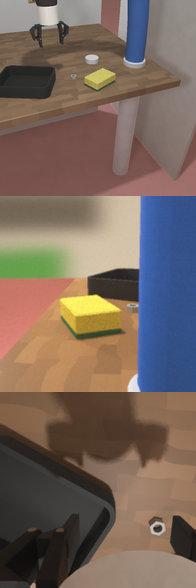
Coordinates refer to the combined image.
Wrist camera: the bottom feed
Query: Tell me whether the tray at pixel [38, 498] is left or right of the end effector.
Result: left
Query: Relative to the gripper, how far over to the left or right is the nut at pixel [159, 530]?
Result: 54 millimeters right
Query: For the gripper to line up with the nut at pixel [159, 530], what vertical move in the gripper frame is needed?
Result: 59 millimeters down
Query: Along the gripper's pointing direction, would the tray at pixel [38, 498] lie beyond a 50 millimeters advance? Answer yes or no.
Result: yes
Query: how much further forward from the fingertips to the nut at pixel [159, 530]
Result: 111 millimeters
